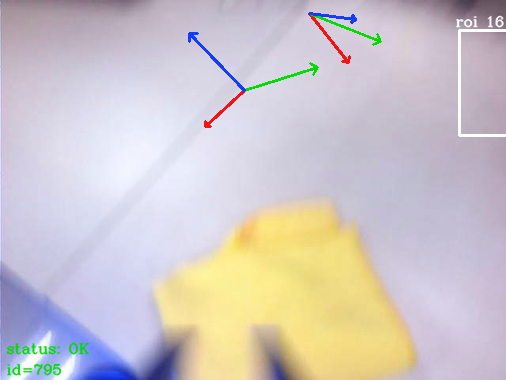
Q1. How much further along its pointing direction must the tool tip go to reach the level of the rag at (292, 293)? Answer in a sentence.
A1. Only counting the approach direction, the rag at (292, 293) is forward of the fingertip plane by 14.9 cm.

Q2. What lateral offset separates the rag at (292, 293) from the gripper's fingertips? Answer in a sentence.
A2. Compared with the fingertips, the rag at (292, 293) sits off to the side by 3.5 cm right.

